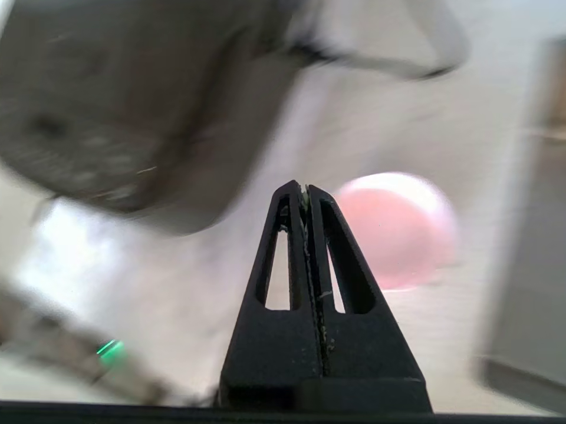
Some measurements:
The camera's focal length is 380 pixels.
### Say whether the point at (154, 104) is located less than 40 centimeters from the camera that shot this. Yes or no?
Yes.

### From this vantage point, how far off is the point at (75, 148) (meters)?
0.318 meters.

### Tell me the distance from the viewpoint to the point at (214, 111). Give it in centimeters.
33.4 centimeters.

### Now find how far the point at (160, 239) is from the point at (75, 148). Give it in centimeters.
19.2 centimeters.

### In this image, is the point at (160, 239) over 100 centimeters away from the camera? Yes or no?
No.

